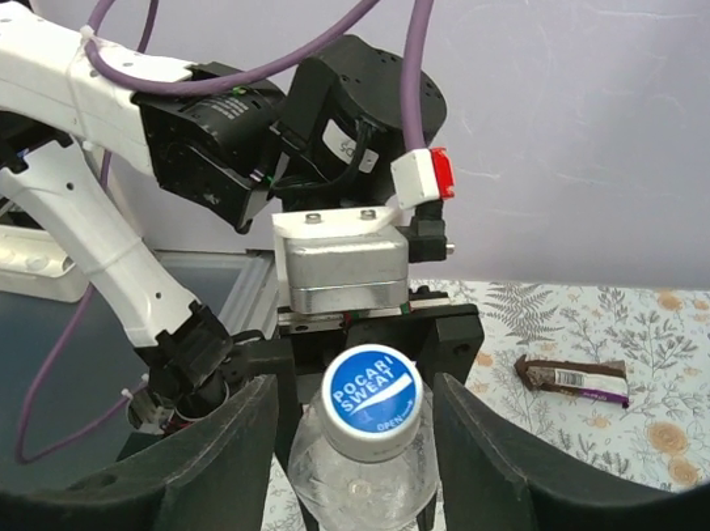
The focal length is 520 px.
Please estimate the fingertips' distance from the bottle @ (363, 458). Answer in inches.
0.8in.

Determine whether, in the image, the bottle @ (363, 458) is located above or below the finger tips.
Below.

